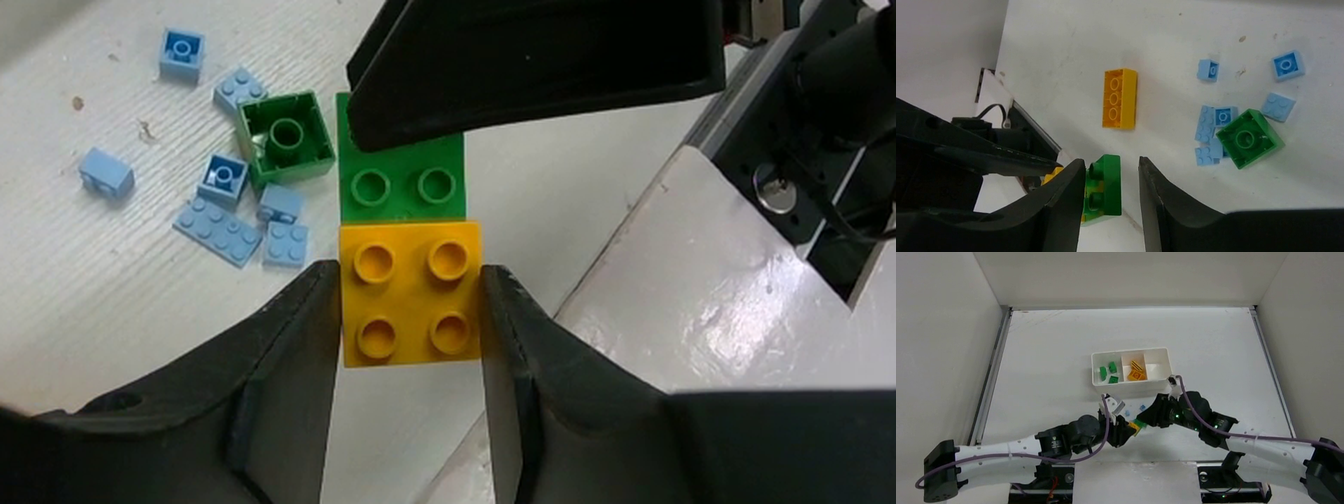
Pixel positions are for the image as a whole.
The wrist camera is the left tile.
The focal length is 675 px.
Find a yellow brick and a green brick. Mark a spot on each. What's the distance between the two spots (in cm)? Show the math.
Yellow brick: pixel (410, 291), depth ≈ 15.2 cm
Green brick: pixel (406, 184), depth ≈ 16.3 cm
Offset across the image ≈ 2.4 cm
Depth offset = 16.3 − 15.2 = 1.1 cm
Total distance = √(offset across the image² + depth offset²) = √(2.4² + 1.1²) = 2.6 cm
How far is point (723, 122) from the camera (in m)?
0.381
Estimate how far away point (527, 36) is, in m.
0.142
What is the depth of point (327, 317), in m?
0.127
